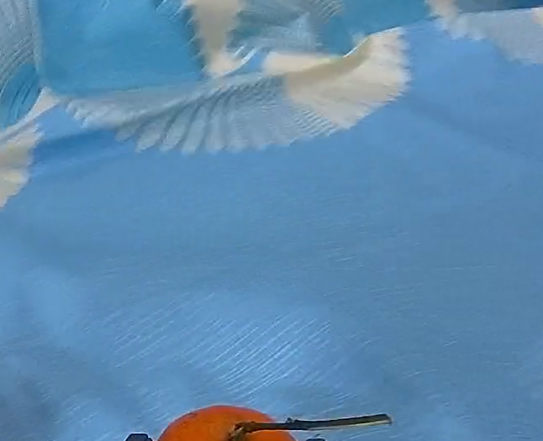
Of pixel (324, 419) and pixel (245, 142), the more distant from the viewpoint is pixel (245, 142).
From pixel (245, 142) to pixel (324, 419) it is 9 inches.
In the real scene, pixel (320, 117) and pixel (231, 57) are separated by 5 inches, point to point.
